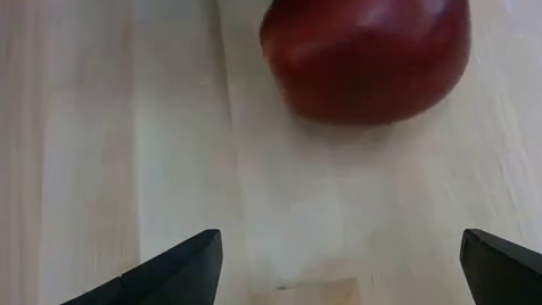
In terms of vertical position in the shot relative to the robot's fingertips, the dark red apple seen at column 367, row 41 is further up.
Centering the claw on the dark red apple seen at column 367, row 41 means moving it 0.3 inches to the right and 2.3 inches up.
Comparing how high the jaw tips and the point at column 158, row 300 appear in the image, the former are higher.
